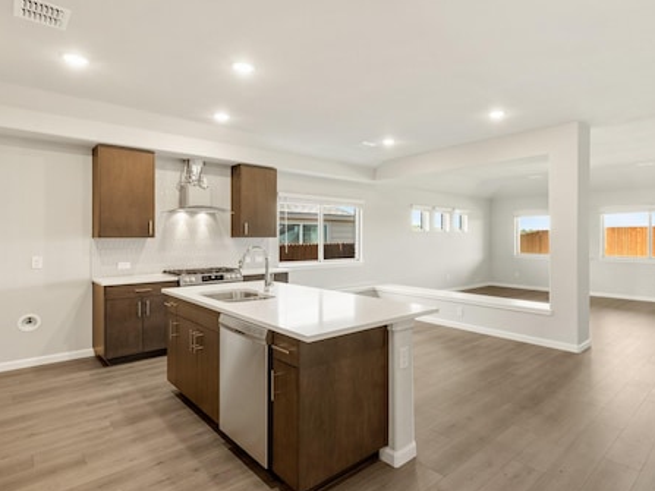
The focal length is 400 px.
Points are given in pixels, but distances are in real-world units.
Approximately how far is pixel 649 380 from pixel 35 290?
6071 millimetres

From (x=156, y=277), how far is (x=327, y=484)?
10.7 ft

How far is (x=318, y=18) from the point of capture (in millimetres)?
2430

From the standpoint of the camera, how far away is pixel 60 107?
4.10 metres

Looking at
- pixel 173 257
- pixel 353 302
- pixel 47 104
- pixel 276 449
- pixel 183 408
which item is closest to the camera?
pixel 276 449

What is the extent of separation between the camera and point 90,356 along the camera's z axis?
4699 mm

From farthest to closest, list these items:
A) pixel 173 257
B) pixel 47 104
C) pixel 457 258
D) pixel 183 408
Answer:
pixel 457 258, pixel 173 257, pixel 47 104, pixel 183 408

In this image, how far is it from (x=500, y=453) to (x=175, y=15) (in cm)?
332

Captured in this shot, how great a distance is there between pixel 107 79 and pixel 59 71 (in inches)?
12.9

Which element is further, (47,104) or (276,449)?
(47,104)

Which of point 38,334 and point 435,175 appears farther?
point 435,175

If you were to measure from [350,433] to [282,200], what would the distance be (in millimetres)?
4645

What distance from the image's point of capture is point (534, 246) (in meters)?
9.34

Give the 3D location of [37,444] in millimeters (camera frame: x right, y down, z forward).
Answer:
(-1822, 1266, 2812)

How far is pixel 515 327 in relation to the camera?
15.9ft

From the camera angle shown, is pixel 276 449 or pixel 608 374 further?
pixel 608 374

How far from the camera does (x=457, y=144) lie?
5.41 m

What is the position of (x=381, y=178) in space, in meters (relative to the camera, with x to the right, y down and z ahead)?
(0.99, -1.19, 6.93)

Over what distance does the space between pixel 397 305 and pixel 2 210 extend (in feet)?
13.4

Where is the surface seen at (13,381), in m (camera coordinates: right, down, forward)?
(-2.79, 1.22, 4.00)

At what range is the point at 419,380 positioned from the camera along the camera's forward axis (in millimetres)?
3646

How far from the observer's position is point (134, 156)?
15.0ft

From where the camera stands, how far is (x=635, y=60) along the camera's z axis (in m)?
2.67
